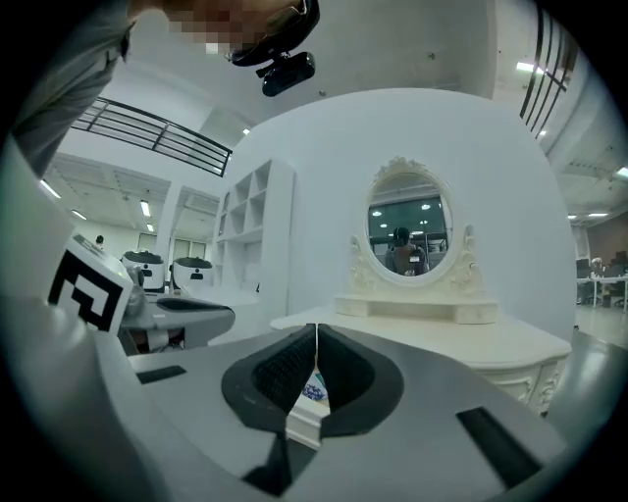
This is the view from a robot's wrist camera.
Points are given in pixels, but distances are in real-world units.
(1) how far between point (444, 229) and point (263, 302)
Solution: 45.3 inches
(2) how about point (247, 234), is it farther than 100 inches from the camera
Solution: No
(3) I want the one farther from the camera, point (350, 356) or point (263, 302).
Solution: Point (263, 302)
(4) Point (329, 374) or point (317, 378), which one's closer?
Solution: Point (329, 374)
